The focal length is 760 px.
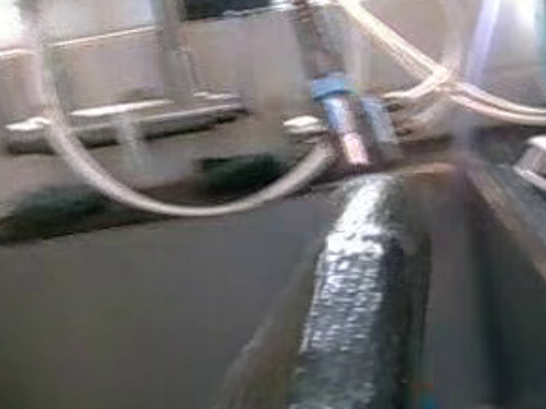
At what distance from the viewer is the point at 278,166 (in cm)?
57.9

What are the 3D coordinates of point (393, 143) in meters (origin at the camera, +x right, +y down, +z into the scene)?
(0.066, -0.034, 0.407)

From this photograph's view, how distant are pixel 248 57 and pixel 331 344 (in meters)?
0.535

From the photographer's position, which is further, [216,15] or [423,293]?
[216,15]

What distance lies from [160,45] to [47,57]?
0.266ft

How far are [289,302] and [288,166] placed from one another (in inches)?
20.15

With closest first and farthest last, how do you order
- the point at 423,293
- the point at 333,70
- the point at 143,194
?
1. the point at 423,293
2. the point at 333,70
3. the point at 143,194

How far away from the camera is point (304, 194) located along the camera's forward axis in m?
0.569

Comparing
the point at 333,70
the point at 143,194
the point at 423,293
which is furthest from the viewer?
the point at 143,194

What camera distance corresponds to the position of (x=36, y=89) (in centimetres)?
56.8

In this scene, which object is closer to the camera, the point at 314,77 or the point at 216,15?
the point at 314,77

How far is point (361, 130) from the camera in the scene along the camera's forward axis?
402mm

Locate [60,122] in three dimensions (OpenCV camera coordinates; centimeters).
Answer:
(-14.9, -6.0, 57.3)

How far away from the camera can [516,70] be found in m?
0.557

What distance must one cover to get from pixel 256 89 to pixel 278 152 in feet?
0.170

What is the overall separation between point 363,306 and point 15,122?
0.577 meters

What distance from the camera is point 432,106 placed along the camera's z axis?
415 mm

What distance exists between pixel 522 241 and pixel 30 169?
1.303 ft

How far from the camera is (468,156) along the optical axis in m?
0.532

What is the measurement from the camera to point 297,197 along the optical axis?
1.868 ft

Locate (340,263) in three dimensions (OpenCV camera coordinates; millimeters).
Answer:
(7, 5, 71)

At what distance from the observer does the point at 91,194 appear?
59.8cm
